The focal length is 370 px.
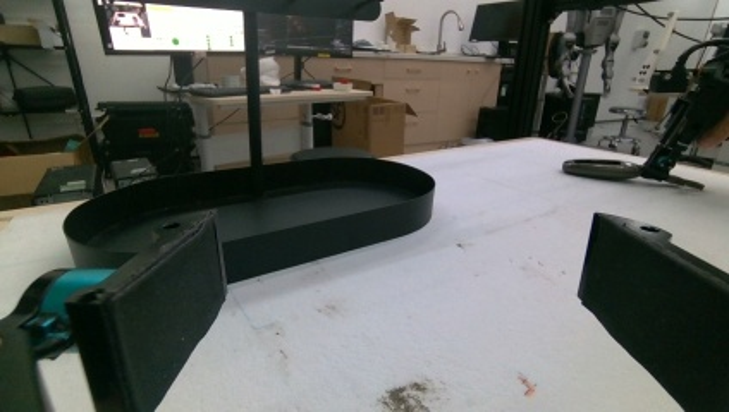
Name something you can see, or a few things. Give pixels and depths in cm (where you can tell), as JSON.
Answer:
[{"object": "tray", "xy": [361, 213]}, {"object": "fob", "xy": [604, 169], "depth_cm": 48.7}]

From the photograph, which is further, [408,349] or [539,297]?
[539,297]

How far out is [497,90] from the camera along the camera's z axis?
11.576 ft

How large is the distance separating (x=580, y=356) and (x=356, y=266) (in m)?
0.141

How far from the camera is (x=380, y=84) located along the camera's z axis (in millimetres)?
2822

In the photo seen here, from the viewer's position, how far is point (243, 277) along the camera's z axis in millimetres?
241

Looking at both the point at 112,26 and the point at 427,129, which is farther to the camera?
the point at 427,129

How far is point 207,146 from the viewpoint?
1.721 metres

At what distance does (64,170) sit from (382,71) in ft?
6.778

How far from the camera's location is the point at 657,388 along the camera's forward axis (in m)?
0.169

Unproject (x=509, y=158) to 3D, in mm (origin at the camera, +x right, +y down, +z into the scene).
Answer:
(227, -74, 582)

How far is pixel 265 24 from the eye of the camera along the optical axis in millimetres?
1705

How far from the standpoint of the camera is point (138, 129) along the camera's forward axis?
7.535ft

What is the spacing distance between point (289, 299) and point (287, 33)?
71.61 inches

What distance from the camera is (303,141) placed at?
6.897 ft

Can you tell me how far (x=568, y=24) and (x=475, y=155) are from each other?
3170 millimetres

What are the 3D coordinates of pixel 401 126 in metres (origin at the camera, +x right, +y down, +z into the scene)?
(0.243, -0.531, 2.477)

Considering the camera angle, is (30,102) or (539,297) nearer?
(539,297)
